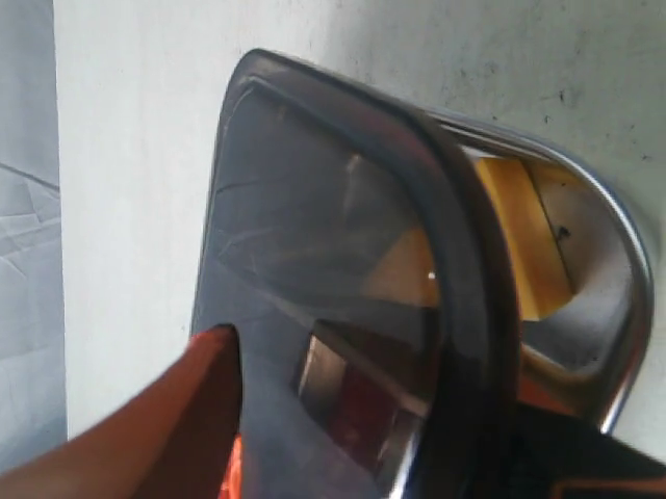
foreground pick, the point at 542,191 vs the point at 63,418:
the point at 542,191
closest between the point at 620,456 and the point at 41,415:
the point at 620,456
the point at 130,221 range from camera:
40cm
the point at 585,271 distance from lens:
16cm
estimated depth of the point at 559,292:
16cm
